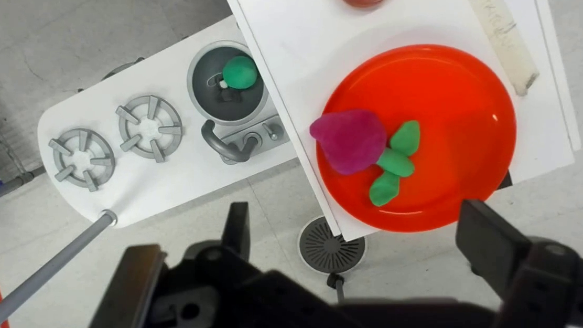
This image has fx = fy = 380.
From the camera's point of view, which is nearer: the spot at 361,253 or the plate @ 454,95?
The plate @ 454,95.

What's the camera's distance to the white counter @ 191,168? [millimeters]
822 millimeters.

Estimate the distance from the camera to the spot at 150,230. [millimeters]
1387 millimeters.

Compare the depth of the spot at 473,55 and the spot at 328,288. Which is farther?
The spot at 328,288.

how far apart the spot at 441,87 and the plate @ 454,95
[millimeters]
15 millimeters.

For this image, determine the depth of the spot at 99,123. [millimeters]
800 millimeters.

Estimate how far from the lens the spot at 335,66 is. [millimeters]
374 millimeters.

